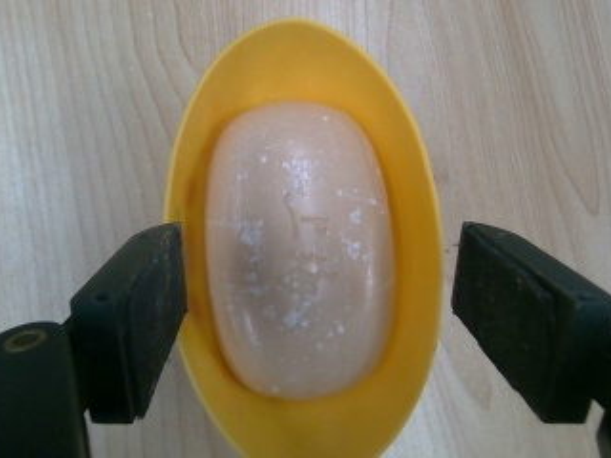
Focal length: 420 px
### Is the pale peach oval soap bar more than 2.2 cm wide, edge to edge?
yes

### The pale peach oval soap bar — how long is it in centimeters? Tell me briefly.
The estimate for the length of the pale peach oval soap bar is 7.3 cm.

